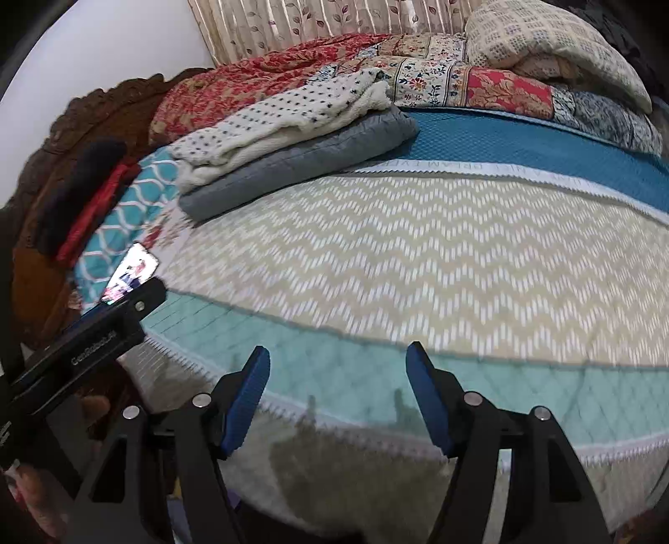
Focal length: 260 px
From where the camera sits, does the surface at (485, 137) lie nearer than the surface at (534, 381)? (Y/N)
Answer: N
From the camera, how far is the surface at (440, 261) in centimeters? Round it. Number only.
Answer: 26
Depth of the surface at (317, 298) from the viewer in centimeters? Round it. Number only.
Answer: 27
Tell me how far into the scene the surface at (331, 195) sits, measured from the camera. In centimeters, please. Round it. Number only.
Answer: 38
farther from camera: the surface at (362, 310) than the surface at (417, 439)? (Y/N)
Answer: Y
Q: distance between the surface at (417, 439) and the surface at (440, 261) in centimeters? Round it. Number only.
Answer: 18
